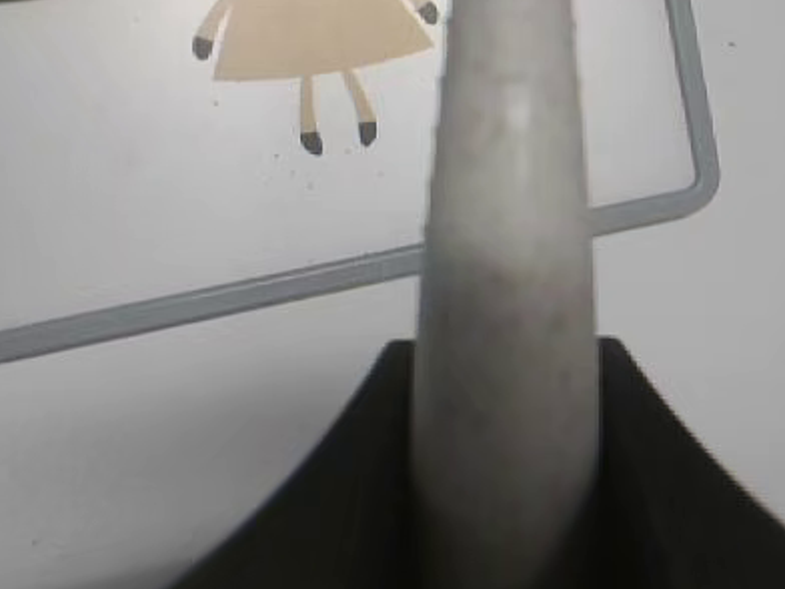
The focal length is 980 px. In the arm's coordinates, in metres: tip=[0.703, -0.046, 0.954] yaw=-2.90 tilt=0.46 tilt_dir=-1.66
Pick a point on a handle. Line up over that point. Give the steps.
Handle: pixel (503, 231)
Spot straight below the gripper: (507, 419)
Error right in the image ≈ -0.006 m
Error up in the image ≈ 0.023 m
Image right, in the arm's axes = (cos(yaw), sin(yaw)) = (cos(-2.90), sin(-2.90)) = (-0.971, -0.239)
Image up, in the arm's axes = (-sin(yaw), cos(yaw)) = (0.239, -0.971)
Move = error right * image right + error up * image up = -0.006 * (-0.971, -0.239) + 0.023 * (0.239, -0.971) = (0.011, -0.021) m
Goal = tip + move = (0.703, -0.046) + (0.011, -0.021) = (0.714, -0.067) m
Distance to move = sqrt(0.011^2 + (-0.021)^2) = 0.024 m
Already lined up (within 0.02 m)? 0.024 >= 0.02, so no
